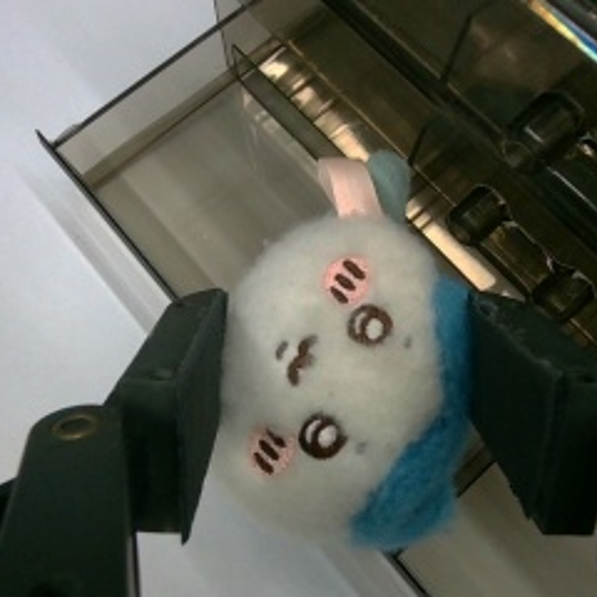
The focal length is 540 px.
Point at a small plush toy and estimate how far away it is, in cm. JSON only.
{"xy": [344, 429], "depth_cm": 8.6}
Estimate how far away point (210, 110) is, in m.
0.19
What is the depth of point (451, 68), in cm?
10.2
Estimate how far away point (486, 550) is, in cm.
14.8
